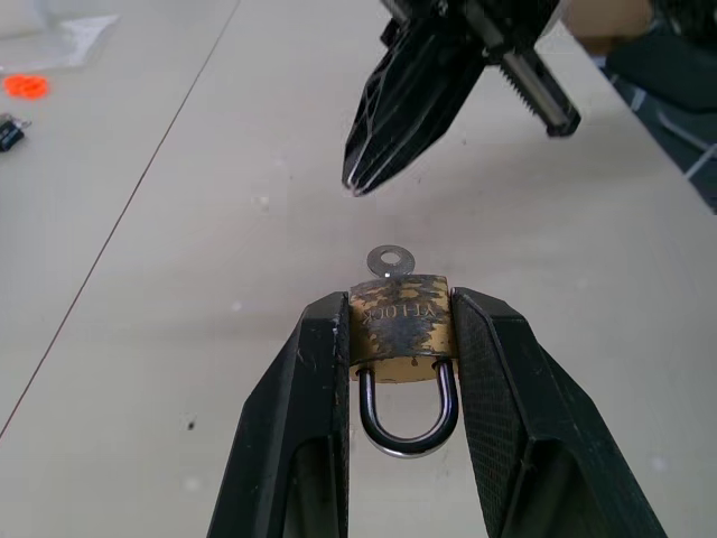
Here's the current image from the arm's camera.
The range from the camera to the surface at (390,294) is 98 mm.
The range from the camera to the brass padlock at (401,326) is 92 mm.
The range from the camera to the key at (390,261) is 119 mm.
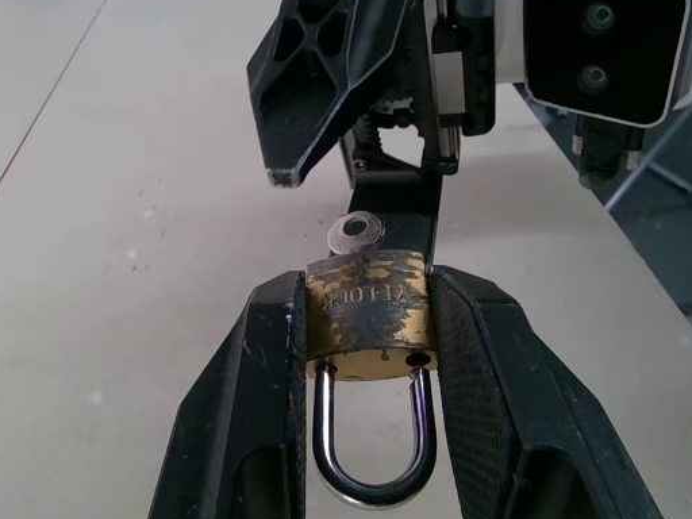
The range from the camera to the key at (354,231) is 112 mm.
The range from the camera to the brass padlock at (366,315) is 94 mm.
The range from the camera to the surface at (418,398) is 94 mm.
